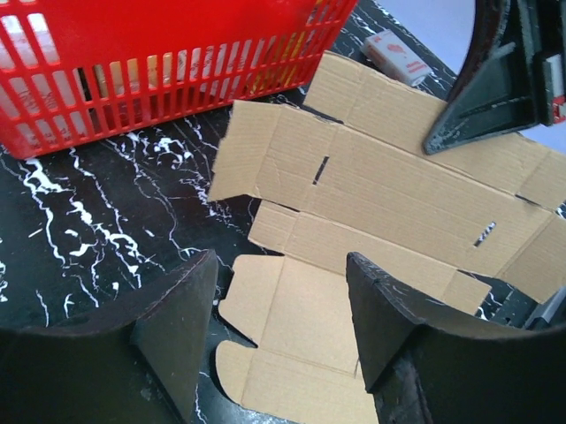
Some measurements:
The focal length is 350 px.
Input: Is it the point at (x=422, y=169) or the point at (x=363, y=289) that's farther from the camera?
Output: The point at (x=422, y=169).
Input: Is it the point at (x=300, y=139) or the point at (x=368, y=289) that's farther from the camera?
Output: The point at (x=300, y=139).
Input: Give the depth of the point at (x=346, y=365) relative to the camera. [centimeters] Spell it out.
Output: Thirty-three centimetres.
